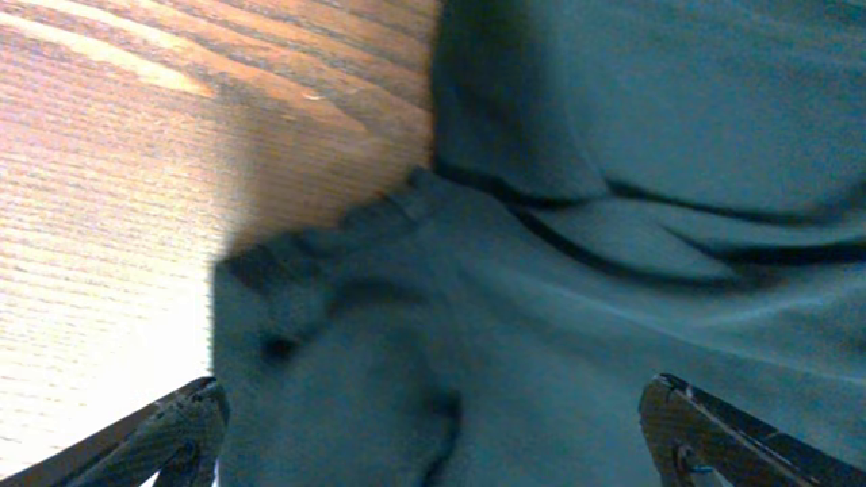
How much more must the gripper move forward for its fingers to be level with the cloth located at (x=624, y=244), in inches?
Something like 4.9 inches.

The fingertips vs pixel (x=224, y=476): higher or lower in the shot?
The fingertips are higher in the shot.

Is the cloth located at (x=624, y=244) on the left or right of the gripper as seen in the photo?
Pretty sure it's right.

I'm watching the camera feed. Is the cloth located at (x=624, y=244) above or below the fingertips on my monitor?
The cloth located at (x=624, y=244) appears above the fingertips in the photo.

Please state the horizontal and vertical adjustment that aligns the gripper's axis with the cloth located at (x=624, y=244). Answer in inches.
It's 3.7 inches right and 0.9 inches down.

